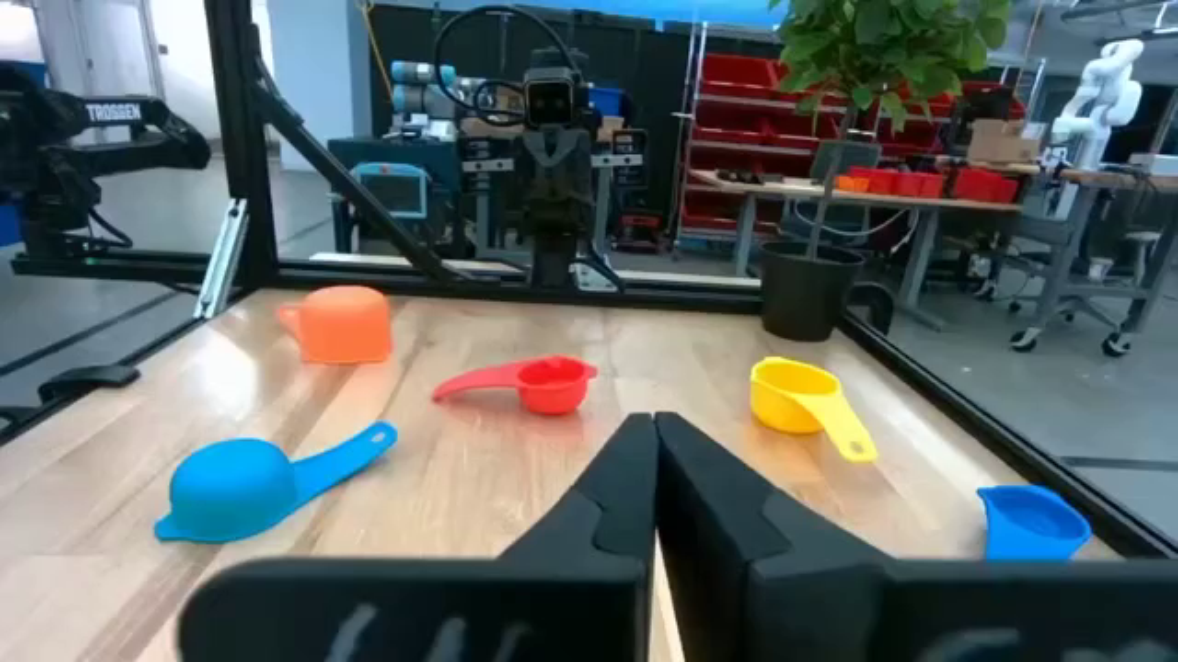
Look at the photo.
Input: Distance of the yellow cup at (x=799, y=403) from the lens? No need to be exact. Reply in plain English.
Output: The z-distance from the camera to the yellow cup at (x=799, y=403) is 44 cm.
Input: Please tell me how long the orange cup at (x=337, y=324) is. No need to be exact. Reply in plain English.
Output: Along its longest axis, the orange cup at (x=337, y=324) measures 10 cm.
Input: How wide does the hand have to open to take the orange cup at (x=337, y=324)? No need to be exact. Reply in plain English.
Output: The real width of the orange cup at (x=337, y=324) is roughly 7 cm.
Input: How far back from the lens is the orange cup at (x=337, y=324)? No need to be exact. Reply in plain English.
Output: Looking through the camera, the orange cup at (x=337, y=324) is about 52 cm away.
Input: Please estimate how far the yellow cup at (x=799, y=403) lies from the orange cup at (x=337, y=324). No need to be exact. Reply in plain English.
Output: Measured point to point, the yellow cup at (x=799, y=403) and the orange cup at (x=337, y=324) are 39 cm apart.
